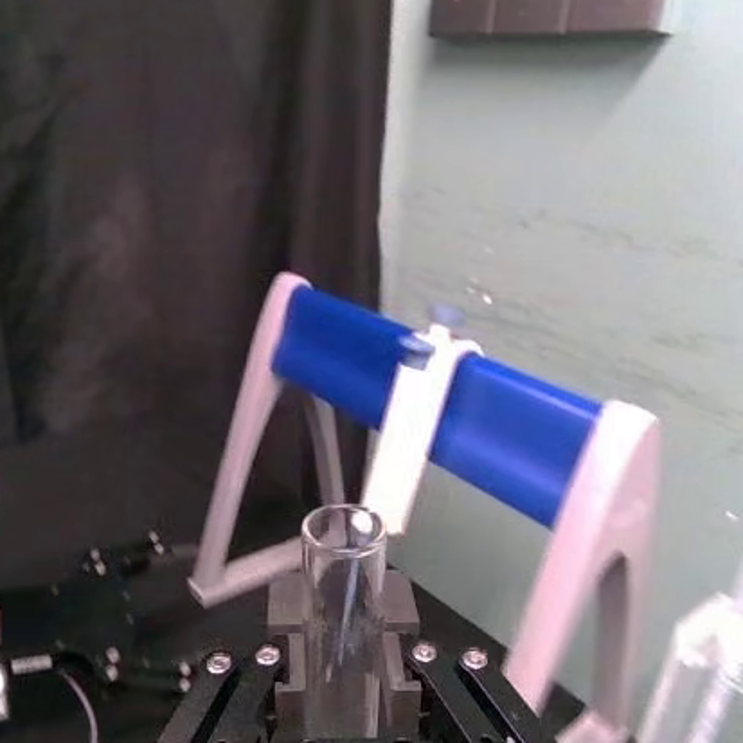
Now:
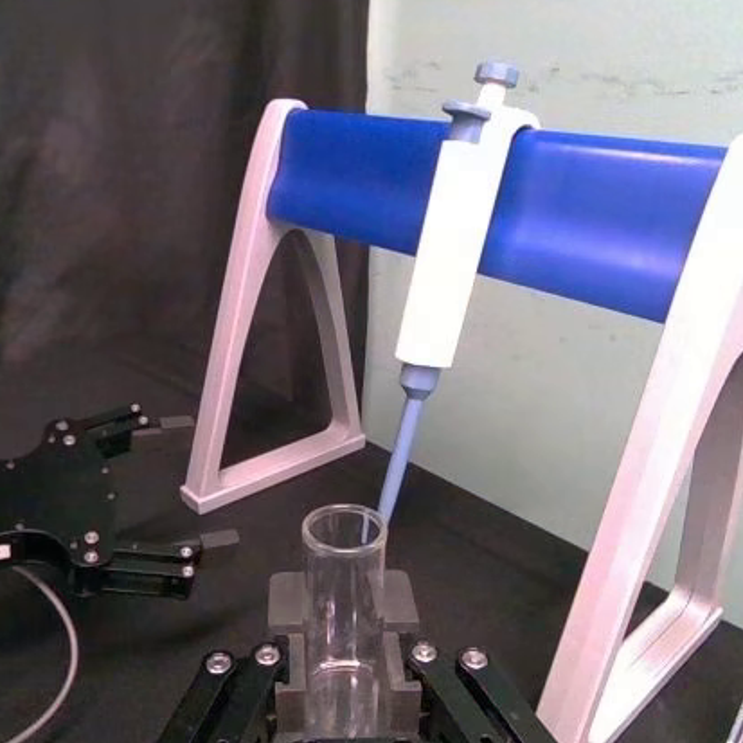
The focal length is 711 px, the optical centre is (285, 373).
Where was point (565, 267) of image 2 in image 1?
[490, 470]
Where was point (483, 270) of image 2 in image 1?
[432, 459]
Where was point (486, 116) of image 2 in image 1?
[432, 350]
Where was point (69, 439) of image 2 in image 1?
[100, 567]
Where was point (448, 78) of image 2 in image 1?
[451, 203]
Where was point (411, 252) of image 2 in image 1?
[378, 429]
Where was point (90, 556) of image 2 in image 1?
[111, 672]
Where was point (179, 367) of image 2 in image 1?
[197, 453]
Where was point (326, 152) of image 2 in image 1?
[320, 330]
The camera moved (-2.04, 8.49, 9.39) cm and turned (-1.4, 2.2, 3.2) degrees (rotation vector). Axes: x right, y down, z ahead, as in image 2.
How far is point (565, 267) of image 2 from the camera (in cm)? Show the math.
In image 1: (490, 470)
Lens distortion: small
With the camera's turn undone = (490, 470) rotated by (1.4, -2.2, -3.2) degrees = (465, 441)
Parallax in y = 441 - 267 = 174 px
Pixels from centre = 441 - 373 = 68 px
Depth = (focal length * move down - pixels from centre * move ahead) / parallax = (711 * 8.49 - 68 * 9.39) / 174 = (6036.39 - 638.52) / 174 = 5397.87 / 174 = 31.0 cm
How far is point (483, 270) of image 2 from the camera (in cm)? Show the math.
In image 1: (432, 459)
Lens distortion: small
With the camera's turn undone = (432, 459) rotated by (1.4, -2.2, -3.2) degrees = (407, 433)
Parallax in y = 433 - 270 = 163 px
Pixels from centre = 433 - 373 = 60 px
Depth = (focal length * move down - pixels from centre * move ahead) / parallax = (711 * 8.49 - 60 * 9.39) / 163 = (6036.39 - 563.4) / 163 = 5472.99 / 163 = 33.6 cm
